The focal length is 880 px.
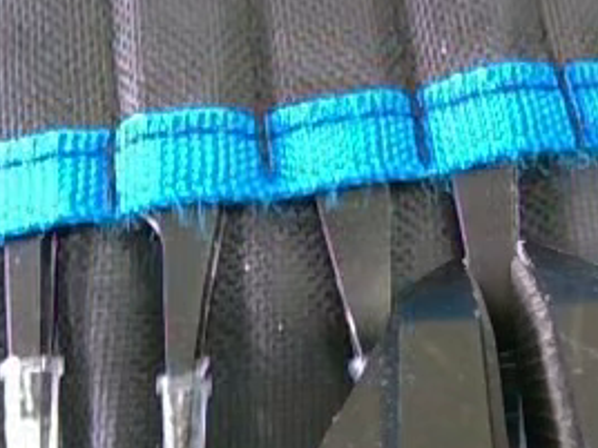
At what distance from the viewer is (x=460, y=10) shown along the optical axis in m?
0.109

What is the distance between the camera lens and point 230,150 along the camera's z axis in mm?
105

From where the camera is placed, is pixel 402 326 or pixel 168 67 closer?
pixel 402 326

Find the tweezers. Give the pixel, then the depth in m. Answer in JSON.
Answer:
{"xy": [181, 364], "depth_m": 0.099}

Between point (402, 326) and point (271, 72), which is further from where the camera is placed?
point (271, 72)

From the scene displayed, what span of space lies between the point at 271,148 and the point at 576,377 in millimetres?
51

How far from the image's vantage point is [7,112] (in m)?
0.112

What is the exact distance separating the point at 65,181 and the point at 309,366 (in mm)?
36

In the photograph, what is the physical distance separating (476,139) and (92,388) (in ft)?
0.169

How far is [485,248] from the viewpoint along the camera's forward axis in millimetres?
99

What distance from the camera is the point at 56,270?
106 mm

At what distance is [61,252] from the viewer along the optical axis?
10.6cm

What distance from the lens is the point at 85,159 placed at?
0.109 m

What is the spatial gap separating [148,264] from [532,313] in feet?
0.148

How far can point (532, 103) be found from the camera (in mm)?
103

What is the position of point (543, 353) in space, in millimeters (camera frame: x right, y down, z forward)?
(21, 11, 75)

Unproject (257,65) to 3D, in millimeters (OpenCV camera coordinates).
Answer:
(-5, -20, 110)

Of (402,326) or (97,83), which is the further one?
(97,83)
